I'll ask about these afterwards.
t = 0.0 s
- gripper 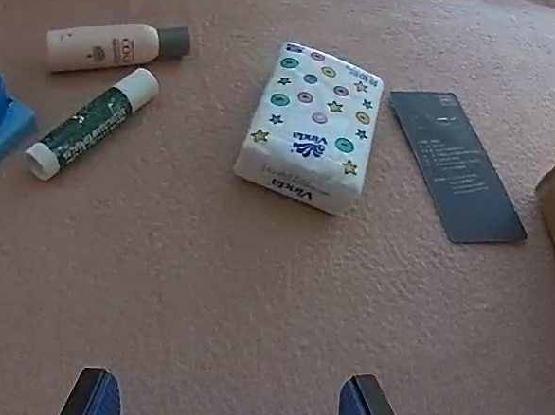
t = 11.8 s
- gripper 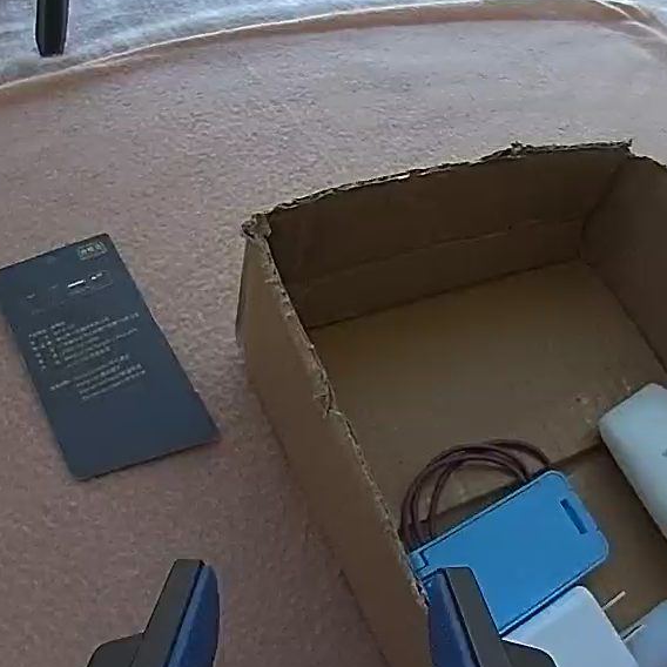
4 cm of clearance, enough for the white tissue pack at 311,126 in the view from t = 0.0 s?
no
